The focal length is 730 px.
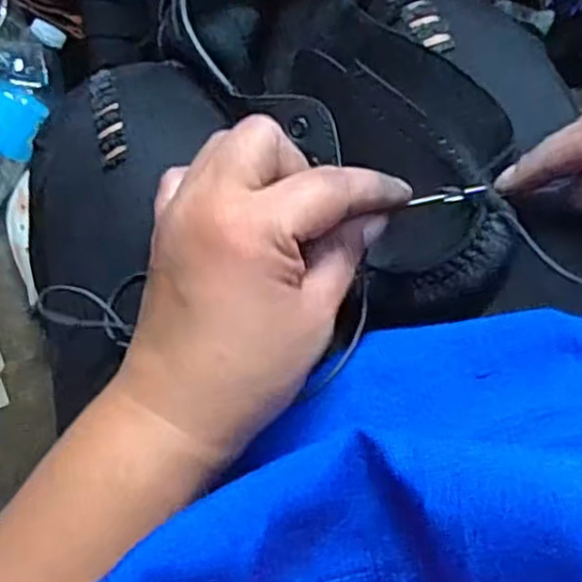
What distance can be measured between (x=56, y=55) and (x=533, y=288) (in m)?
0.550

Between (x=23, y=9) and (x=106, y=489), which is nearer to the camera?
(x=106, y=489)

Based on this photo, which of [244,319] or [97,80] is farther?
[97,80]

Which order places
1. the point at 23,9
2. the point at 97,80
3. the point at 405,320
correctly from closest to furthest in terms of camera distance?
1. the point at 405,320
2. the point at 97,80
3. the point at 23,9

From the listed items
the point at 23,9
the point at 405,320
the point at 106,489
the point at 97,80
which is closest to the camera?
the point at 106,489

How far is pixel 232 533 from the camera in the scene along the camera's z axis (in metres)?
0.152

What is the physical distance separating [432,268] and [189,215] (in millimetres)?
110

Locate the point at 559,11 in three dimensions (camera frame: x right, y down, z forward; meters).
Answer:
(0.251, -0.261, 0.702)

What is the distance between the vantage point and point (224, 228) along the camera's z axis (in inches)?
9.44

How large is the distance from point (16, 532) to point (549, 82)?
11.46 inches

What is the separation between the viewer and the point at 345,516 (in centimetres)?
16.5

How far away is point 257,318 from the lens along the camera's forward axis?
24.2cm

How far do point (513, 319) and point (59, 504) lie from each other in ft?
0.614

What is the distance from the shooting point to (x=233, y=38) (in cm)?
40.6

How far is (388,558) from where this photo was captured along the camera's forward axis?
16.7 cm

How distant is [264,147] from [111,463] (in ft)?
0.396

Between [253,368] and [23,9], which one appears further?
[23,9]

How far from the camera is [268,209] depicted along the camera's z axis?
0.794 ft

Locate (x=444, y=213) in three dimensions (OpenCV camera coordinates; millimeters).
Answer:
(68, -34, 327)

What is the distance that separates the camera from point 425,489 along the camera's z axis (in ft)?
0.505

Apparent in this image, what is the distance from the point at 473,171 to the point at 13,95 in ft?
1.702

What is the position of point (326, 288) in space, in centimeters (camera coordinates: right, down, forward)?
(1.3, -0.1, 26.4)

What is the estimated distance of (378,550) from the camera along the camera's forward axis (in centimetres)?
16.8
